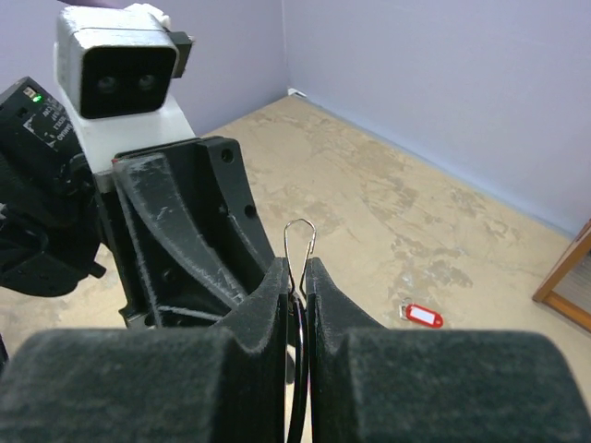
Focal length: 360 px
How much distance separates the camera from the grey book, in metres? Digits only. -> Not in the image
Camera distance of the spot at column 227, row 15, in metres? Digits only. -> 0.733
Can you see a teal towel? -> No
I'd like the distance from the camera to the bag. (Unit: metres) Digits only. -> No bag in this image
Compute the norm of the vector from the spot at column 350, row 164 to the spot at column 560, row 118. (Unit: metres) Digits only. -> 0.336
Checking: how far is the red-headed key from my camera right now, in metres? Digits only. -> 0.471
